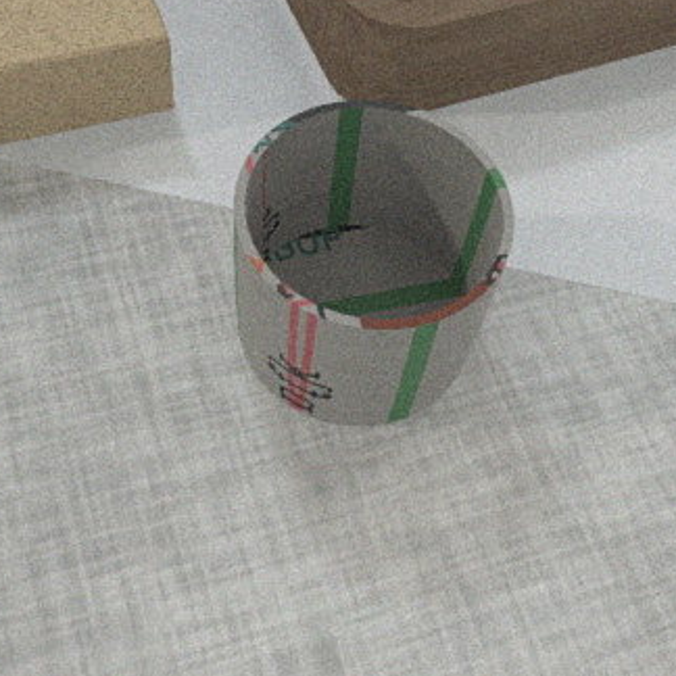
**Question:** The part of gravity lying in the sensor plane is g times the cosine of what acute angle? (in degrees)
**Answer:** 60°

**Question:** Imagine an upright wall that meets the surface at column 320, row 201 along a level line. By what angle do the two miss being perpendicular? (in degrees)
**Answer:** 88°

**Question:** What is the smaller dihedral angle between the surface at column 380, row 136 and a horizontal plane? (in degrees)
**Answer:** 89°

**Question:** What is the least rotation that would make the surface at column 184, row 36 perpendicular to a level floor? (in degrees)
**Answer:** 90°

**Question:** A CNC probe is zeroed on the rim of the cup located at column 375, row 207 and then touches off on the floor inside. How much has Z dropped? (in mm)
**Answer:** 42 millimeters

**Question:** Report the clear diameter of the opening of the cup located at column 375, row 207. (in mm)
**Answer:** 52 millimeters

